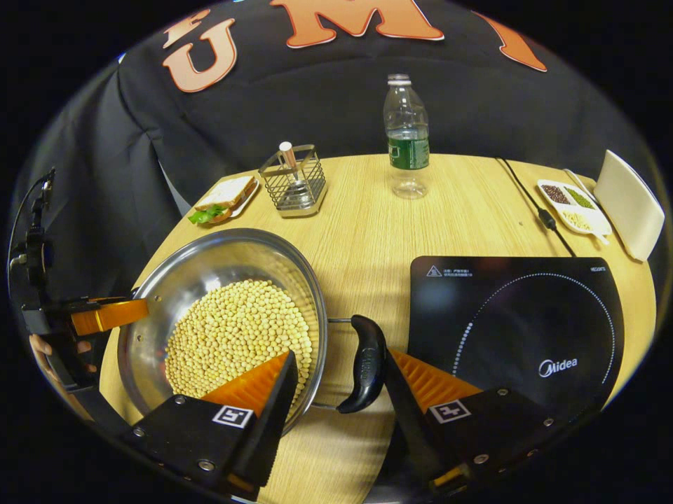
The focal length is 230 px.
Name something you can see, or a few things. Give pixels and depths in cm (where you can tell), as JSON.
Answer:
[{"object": "power cord", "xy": [542, 212]}, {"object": "water bottle", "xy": [406, 133]}, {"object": "compartment dish", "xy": [574, 204]}, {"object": "white block", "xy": [630, 204]}, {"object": "black induction cooktop", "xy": [514, 330], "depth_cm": 13.7}, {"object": "pot", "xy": [199, 267]}]

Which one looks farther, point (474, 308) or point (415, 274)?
point (415, 274)

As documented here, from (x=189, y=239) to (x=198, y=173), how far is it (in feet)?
1.457

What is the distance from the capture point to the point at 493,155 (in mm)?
451

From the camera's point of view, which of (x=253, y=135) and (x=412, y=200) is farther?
(x=253, y=135)

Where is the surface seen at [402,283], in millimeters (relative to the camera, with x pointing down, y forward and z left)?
(36, 233, -70)

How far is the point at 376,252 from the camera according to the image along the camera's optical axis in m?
0.275

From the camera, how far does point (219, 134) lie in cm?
55.3

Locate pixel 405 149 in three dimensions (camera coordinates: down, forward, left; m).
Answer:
(-0.163, 0.282, -0.095)

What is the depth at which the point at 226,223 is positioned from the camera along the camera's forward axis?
16.51 inches

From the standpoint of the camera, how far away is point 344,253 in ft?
0.939

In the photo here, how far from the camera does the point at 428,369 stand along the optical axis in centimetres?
9.9

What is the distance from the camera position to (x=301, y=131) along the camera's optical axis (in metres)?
0.562

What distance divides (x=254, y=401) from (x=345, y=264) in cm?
21.0

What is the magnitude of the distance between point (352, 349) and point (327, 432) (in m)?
0.091

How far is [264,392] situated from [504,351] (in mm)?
172

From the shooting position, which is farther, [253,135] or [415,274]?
[253,135]

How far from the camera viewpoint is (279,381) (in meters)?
0.095
